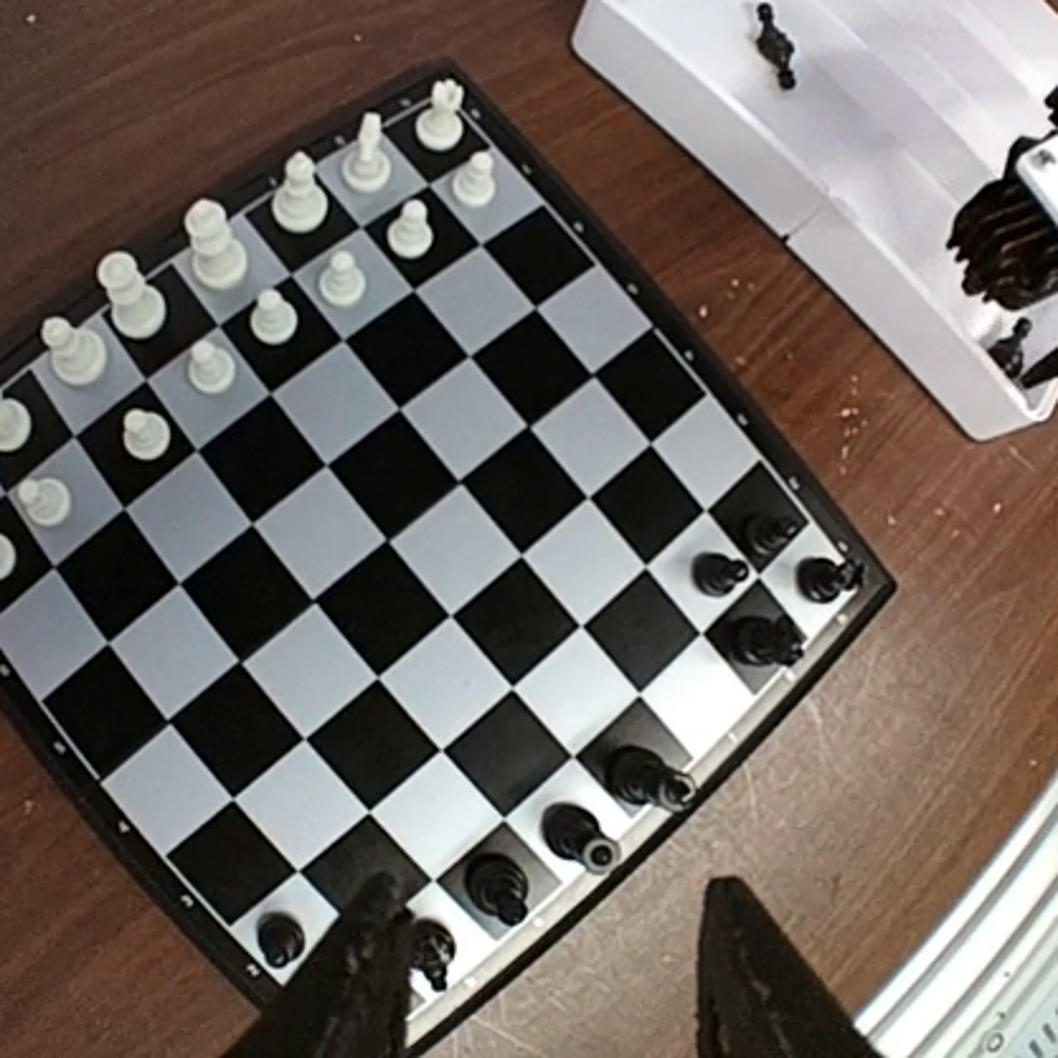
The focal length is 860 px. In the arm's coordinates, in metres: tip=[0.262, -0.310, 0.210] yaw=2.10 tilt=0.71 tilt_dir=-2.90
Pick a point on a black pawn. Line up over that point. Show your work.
Black pawn: at (572, 835)
Going straight down, the gripper lands at: (424, 771)
Error right in the picture ~ 0.047 m
Error up in the picture ~ -0.021 m
Picture right, in the arm's axes = (cos(yaw), sin(yaw)) = (cos(2.10), sin(2.10)) = (-0.505, 0.863)
Picture up, in the arm's axes = (-sin(yaw), cos(yaw)) = (-0.863, -0.505)
Move = error right * picture right + error up * picture up = 0.047 * (-0.505, 0.863) + (-0.021) * (-0.863, -0.505) = (-0.006, 0.051) m
Target = tip + move = (0.262, -0.310) + (-0.006, 0.051) = (0.256, -0.259) m
Distance to move = sqrt((-0.006)**2 + 0.051**2) = 0.051 m
Already lined up (within 0.02 m)? 0.051 >= 0.02, so no
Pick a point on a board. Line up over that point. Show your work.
Board: at (326, 645)
Going straight down, the gripper lands at: (424, 771)
Error right in the picture ~ -0.033 m
Error up in the picture ~ 0.040 m
Picture right, in the arm's axes = (cos(yaw), sin(yaw)) = (cos(2.10), sin(2.10)) = (-0.505, 0.863)
Picture up, in the arm's axes = (-sin(yaw), cos(yaw)) = (-0.863, -0.505)
Move = error right * picture right + error up * picture up = -0.033 * (-0.505, 0.863) + 0.040 * (-0.863, -0.505) = (-0.018, -0.049) m
Target = tip + move = (0.262, -0.310) + (-0.018, -0.049) = (0.244, -0.359) m
Distance to move = sqrt((-0.018)**2 + (-0.049)**2) = 0.052 m
Already lined up (within 0.02 m)? 0.052 >= 0.02, so no
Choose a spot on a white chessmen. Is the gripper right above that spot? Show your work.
White chessmen: at (138, 303)
Going straight down, the gripper lands at: (424, 771)
Error right in the picture ~ -0.106 m
Error up in the picture ~ 0.148 m
Picture right, in the arm's axes = (cos(yaw), sin(yaw)) = (cos(2.10), sin(2.10)) = (-0.505, 0.863)
Picture up, in the arm's axes = (-sin(yaw), cos(yaw)) = (-0.863, -0.505)
Move = error right * picture right + error up * picture up = -0.106 * (-0.505, 0.863) + 0.148 * (-0.863, -0.505) = (-0.074, -0.166) m
Target = tip + move = (0.262, -0.310) + (-0.074, -0.166) = (0.188, -0.476) m
Distance to move = sqrt((-0.074)**2 + (-0.166)**2) = 0.182 m
Lined up (within 0.02 m)? 0.182 >= 0.02, so no
